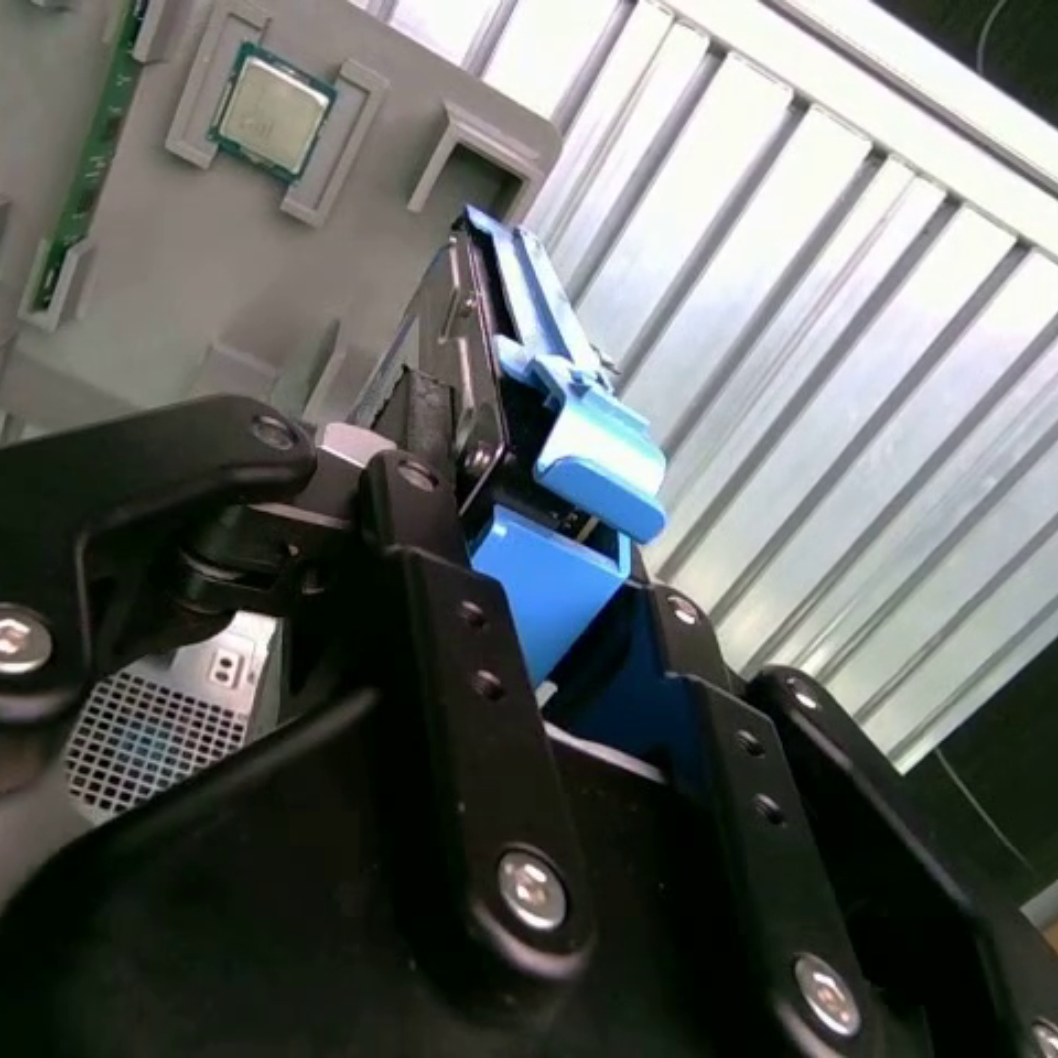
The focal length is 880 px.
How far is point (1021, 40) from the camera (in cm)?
103.4
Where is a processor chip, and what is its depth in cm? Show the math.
Location: (276, 109)
Edges: (227, 91), (316, 135)
Size in pixels = sqrt((316 - 227)**2 + (135 - 91)**2) = 99 px
True size ~ 3.5 cm
Distance = focal length * true size / size in pixels = 880 * 3.5 / 99 = 31.1 cm
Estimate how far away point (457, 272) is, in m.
0.207
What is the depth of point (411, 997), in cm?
6.0
